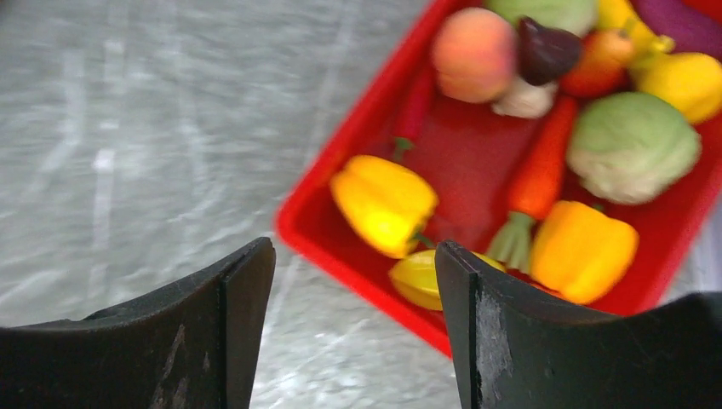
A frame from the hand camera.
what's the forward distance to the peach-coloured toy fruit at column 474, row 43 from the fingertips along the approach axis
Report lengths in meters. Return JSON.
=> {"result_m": 0.223}
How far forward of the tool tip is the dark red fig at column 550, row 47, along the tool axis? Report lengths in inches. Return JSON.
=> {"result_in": 8.0}
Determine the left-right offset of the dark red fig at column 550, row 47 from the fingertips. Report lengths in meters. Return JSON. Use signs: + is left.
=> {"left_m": -0.152}
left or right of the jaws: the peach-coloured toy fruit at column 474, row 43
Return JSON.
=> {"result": "right"}
